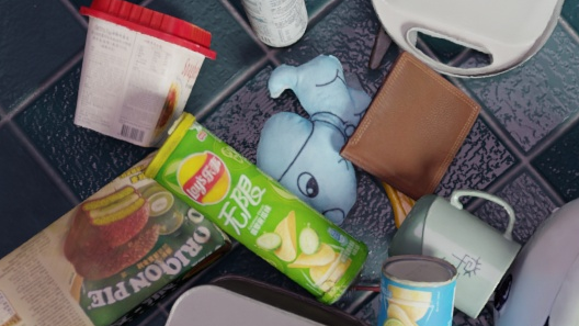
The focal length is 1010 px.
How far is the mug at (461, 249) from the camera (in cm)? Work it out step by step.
Edge pixels: (411, 208), (505, 274)
True size parallel to the image plane ≈ 11.0 cm
Size in the image = √((505 − 411)² + (274 − 208)²) = 115 px
Depth = focal length × true size ÷ size in the image = 1010 × 11.0 ÷ 115 = 96.6 cm
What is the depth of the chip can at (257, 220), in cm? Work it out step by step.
Edge pixels: (164, 142), (355, 282)
True size parallel to the image plane ≈ 22.3 cm
Size in the image = √((355 − 164)² + (282 − 142)²) = 237 px
Depth = focal length × true size ÷ size in the image = 1010 × 22.3 ÷ 237 = 95.0 cm
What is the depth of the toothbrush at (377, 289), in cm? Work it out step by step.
Edge pixels: (353, 287), (491, 295)
True size parallel to the image plane ≈ 13.9 cm
Size in the image = √((491 − 353)² + (295 − 287)²) = 138 px
Depth = focal length × true size ÷ size in the image = 1010 × 13.9 ÷ 138 = 101.7 cm
